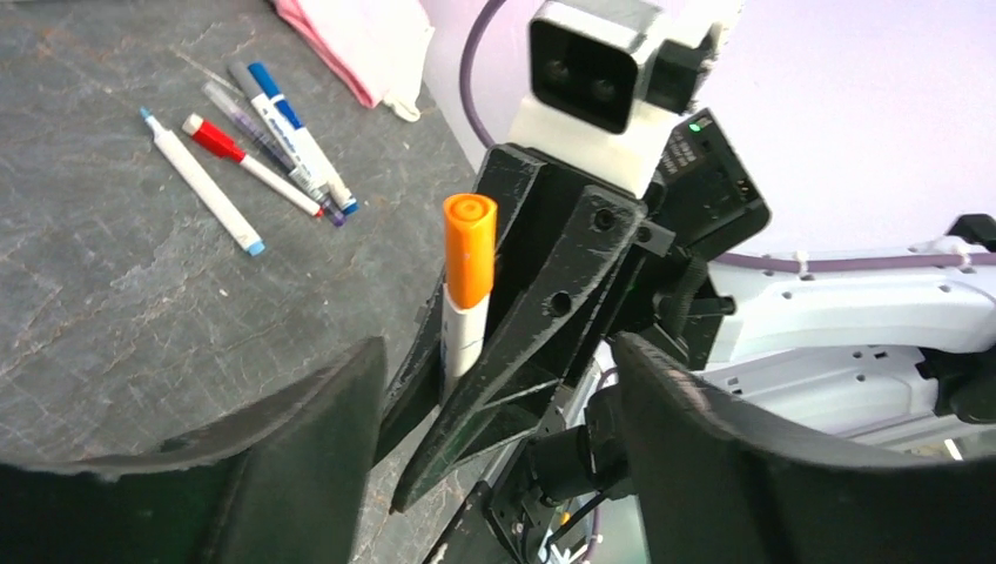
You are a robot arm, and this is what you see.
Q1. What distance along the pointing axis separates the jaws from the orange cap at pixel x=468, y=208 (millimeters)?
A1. 9 mm

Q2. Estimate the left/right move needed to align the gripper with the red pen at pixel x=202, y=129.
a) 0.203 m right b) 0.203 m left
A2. b

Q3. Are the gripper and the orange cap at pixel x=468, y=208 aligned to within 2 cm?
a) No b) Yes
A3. a

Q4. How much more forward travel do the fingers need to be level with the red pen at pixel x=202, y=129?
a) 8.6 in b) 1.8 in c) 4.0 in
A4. a

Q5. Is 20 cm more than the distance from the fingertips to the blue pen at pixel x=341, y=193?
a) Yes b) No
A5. b

